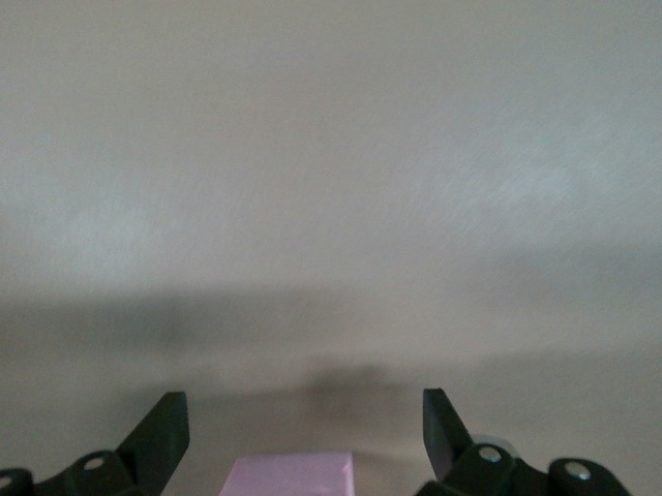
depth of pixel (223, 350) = 8.5 inches.
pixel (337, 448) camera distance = 8.4 inches.
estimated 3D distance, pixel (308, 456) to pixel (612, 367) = 6.5 inches.
